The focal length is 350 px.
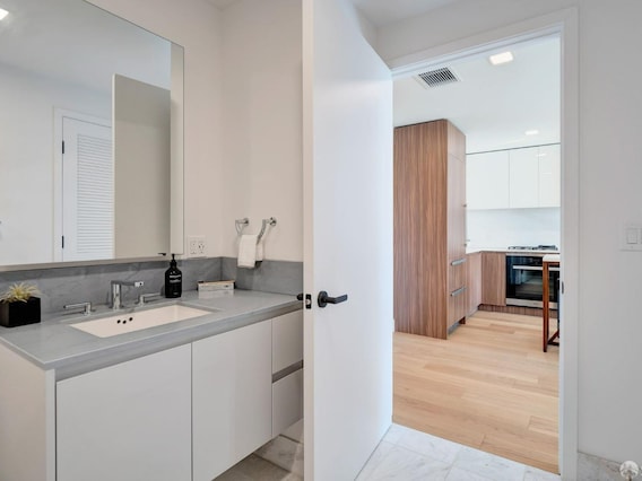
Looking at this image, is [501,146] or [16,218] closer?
[16,218]

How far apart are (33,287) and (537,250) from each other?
17.5ft

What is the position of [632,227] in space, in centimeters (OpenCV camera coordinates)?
(126, -5, 136)

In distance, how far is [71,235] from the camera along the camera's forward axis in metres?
1.46

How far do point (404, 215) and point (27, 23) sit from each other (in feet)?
10.9

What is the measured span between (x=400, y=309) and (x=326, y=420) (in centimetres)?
276

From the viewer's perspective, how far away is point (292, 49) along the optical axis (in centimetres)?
179

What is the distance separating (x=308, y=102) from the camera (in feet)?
4.05

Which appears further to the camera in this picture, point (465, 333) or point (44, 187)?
point (465, 333)

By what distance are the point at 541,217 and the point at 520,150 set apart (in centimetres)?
108

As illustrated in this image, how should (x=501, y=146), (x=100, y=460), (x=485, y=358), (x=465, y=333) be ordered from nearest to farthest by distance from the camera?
(x=100, y=460) < (x=485, y=358) < (x=465, y=333) < (x=501, y=146)

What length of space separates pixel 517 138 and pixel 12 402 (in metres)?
5.13

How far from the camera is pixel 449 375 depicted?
9.02 ft

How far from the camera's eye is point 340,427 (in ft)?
4.75

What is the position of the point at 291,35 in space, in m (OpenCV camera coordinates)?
(-0.15, -1.05, 1.80)

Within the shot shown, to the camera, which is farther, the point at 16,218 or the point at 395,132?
the point at 395,132

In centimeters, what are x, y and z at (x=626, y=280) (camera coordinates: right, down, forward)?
(125, 16, 138)

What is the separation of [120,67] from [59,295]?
3.38 ft

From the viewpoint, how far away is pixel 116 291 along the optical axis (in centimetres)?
151

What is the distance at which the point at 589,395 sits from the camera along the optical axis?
4.75 feet

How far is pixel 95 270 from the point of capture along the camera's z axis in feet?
5.02

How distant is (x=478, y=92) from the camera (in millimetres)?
2869

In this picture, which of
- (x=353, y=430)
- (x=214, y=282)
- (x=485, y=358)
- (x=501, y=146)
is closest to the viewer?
(x=353, y=430)
